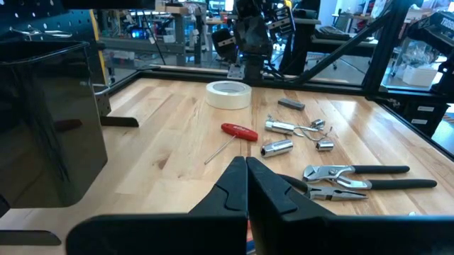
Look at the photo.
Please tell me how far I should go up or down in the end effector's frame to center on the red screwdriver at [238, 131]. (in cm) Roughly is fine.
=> down 10 centimetres
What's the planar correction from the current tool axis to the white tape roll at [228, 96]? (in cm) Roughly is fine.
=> left 1 centimetre, down 6 centimetres
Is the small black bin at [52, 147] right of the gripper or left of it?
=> left
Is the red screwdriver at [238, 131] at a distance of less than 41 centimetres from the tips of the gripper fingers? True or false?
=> true
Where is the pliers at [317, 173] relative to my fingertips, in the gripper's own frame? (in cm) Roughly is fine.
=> right 12 centimetres; down 12 centimetres; forward 20 centimetres
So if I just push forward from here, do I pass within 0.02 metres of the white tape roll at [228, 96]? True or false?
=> false
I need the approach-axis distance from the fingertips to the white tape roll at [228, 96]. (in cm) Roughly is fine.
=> 44 centimetres
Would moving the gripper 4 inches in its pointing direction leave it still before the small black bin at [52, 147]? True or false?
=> false
